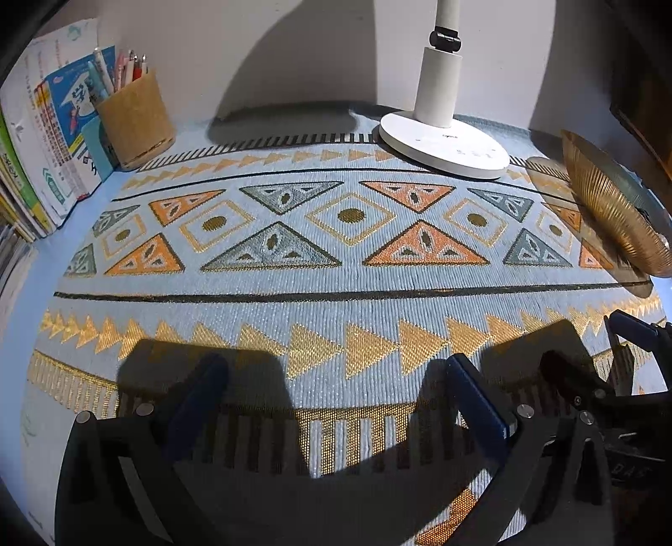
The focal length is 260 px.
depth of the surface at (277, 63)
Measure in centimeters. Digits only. 24.7
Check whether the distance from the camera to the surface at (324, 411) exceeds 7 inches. No
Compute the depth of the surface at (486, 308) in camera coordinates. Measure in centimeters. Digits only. 12.9
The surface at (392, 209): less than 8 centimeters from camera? No
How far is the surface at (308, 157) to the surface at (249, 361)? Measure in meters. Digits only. 0.191
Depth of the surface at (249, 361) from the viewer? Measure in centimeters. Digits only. 11.4
